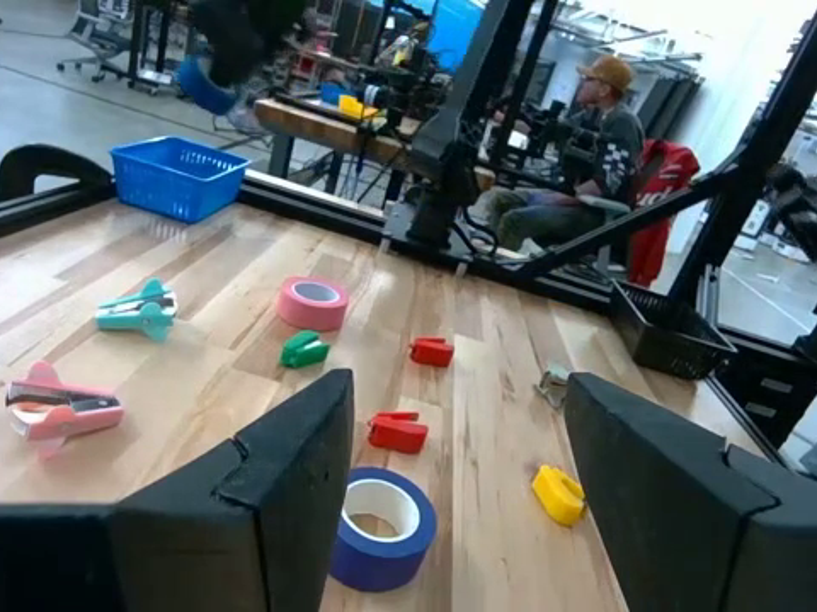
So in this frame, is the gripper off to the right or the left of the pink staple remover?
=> right
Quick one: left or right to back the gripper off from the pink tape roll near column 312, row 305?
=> right
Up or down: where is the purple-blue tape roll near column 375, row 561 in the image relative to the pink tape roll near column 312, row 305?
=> down
